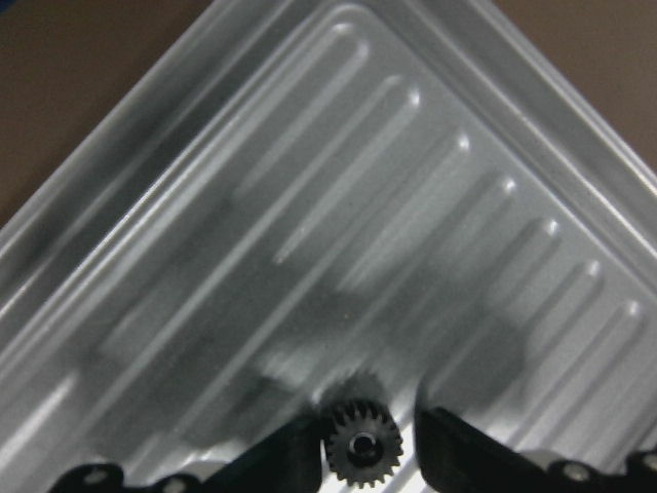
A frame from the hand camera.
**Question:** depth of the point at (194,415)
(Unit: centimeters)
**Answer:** ~13.3 cm

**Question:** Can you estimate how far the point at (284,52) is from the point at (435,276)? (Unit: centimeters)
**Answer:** ~7.7 cm

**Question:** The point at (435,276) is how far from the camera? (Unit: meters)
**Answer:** ~0.141 m

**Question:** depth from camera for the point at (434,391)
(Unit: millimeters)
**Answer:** ~142 mm

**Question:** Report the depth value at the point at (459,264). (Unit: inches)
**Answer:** ~5.6 in

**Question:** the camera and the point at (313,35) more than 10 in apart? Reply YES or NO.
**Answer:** NO

